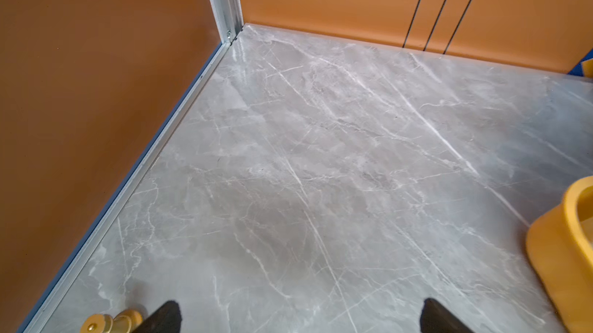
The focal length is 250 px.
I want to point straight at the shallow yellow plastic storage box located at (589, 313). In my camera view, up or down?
It has to go down to point at the shallow yellow plastic storage box.
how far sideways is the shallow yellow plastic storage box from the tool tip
21.8 cm to the right or so.
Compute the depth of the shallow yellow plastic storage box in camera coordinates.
Close to 18.6 cm.
